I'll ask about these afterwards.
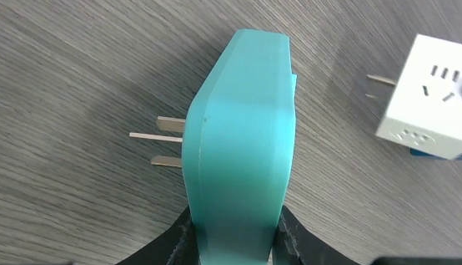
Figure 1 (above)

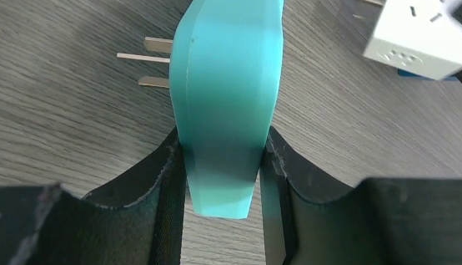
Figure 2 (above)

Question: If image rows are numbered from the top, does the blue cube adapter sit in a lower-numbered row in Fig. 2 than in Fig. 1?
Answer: Yes

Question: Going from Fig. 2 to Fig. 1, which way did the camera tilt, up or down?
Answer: Up

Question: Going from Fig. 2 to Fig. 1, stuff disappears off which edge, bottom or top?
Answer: Bottom

